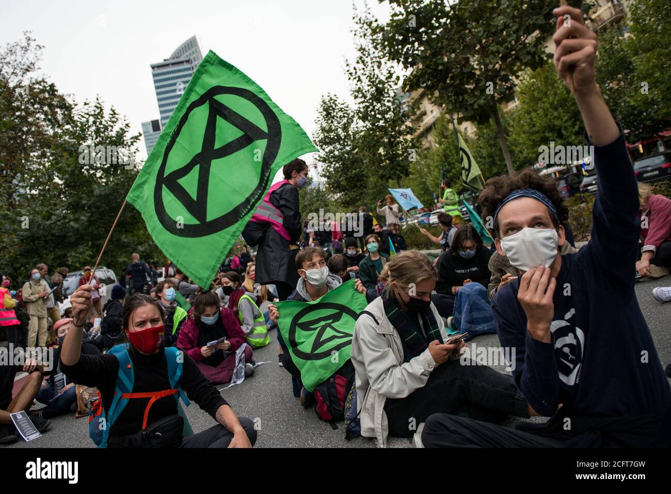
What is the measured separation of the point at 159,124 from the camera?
16.1 ft

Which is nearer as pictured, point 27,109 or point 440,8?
point 440,8

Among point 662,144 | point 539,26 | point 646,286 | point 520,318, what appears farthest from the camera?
point 662,144

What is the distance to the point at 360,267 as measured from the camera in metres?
7.39

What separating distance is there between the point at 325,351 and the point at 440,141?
4760cm

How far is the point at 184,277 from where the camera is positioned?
12.0m

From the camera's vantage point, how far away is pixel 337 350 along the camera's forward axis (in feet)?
13.5

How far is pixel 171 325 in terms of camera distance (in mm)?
6590

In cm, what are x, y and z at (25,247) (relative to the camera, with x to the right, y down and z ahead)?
(-1201, 1, 1664)

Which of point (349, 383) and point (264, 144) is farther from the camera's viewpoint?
point (349, 383)

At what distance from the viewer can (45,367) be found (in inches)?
234

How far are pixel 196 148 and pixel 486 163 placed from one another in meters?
41.7

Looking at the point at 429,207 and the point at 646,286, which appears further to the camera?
the point at 429,207

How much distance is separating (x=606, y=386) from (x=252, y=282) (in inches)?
339

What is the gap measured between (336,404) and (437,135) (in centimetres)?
4860

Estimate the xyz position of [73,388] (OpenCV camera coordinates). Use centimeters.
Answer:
(-393, 212, 643)

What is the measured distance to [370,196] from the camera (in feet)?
72.2

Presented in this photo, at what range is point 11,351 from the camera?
6.75 m

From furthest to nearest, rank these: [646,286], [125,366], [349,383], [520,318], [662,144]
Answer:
[662,144]
[646,286]
[349,383]
[125,366]
[520,318]

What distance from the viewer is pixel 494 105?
9.88m

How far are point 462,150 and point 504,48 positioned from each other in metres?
2.29

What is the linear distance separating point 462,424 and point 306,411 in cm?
268

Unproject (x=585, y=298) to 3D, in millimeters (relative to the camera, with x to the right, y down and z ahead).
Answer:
(1000, 208, 1722)
